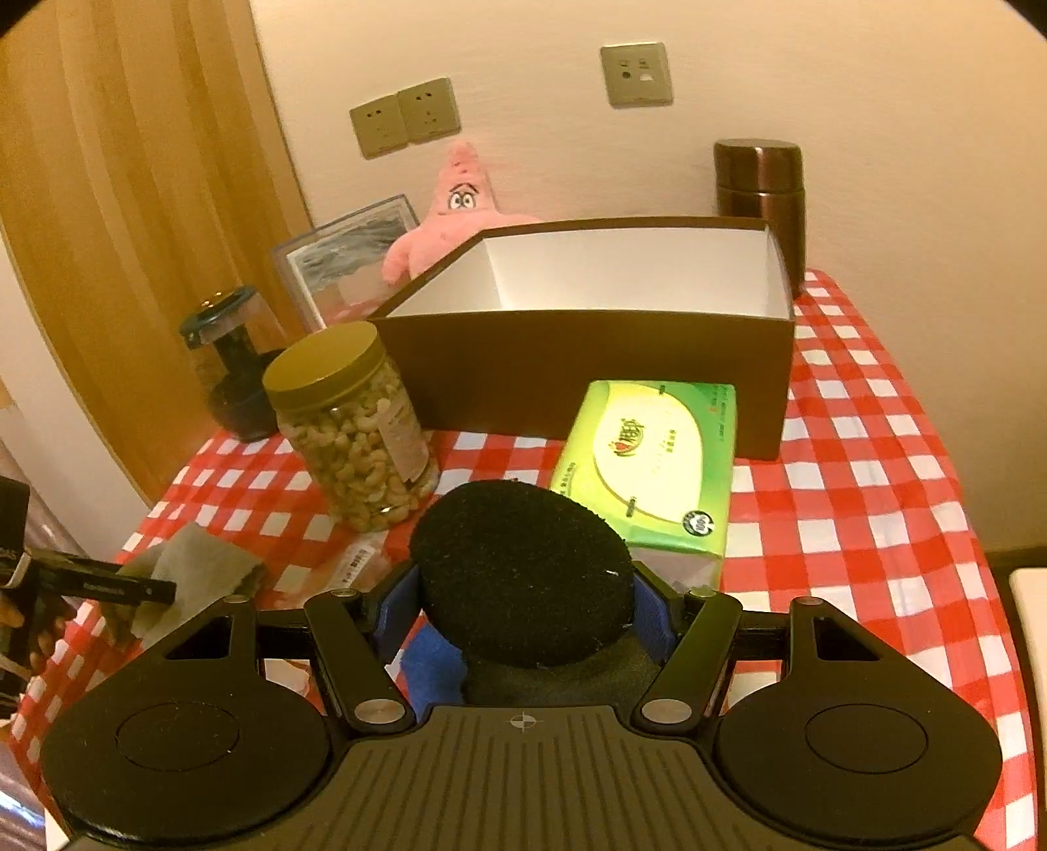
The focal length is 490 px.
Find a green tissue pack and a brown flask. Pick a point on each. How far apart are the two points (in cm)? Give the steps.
Green tissue pack: at (648, 465), depth ≈ 24.7 cm
Brown flask: at (760, 197), depth ≈ 45.4 cm
Difference across the image ≈ 35.9 cm
Depth difference = 45.4 − 24.7 = 20.7 cm
Total distance = √(difference across the image² + depth difference²) = √(35.9² + 20.7²) = 41.4 cm
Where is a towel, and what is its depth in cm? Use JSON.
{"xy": [197, 563], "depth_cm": 34.9}
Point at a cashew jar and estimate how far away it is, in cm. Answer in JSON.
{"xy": [357, 426], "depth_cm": 32.5}
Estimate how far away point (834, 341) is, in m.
0.44
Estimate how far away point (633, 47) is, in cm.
45.7
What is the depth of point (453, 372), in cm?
40.0
